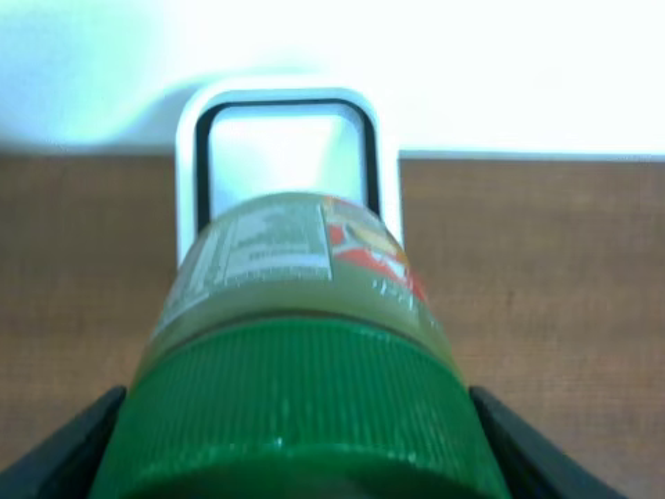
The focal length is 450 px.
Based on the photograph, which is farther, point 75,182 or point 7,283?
point 75,182

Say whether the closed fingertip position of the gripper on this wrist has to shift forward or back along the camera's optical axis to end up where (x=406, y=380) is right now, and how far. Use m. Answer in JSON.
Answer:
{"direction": "back", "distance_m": 0.024}

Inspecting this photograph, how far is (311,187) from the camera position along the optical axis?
0.182 meters

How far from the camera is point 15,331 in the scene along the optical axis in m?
0.222

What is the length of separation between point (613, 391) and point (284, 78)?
222mm

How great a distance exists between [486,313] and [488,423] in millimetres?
182

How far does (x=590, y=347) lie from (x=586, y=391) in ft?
0.078

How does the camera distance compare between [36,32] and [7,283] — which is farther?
[7,283]

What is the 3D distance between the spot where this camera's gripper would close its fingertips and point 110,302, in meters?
0.177

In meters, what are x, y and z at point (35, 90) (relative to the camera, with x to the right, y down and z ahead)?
(-0.161, -0.086, 0.228)

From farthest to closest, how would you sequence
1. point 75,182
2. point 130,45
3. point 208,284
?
point 75,182 → point 130,45 → point 208,284

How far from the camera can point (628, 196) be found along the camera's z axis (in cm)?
28.9

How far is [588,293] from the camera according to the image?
0.261 metres

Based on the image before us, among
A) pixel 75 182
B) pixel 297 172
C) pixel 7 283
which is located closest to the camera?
pixel 297 172

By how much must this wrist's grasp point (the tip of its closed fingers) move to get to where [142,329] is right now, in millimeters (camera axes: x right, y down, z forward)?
(-92, 7, 134)

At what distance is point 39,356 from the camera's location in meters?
0.218

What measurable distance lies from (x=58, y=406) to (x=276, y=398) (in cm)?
20.4

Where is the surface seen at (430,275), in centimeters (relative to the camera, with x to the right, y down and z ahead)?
(5.4, 1.4, 25.6)

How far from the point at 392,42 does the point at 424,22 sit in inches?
0.65

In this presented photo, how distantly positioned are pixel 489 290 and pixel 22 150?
0.294 m

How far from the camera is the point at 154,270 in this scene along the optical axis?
24.2 centimetres

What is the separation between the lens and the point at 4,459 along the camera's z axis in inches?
7.80

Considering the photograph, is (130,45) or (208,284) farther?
(130,45)

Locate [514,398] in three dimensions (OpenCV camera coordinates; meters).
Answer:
(0.091, 0.075, 0.233)

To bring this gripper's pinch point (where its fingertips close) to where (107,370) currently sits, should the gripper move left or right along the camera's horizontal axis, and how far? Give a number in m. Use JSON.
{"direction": "left", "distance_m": 0.106}

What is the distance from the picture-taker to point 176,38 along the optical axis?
0.672 feet

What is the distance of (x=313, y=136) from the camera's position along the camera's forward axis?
0.184 m
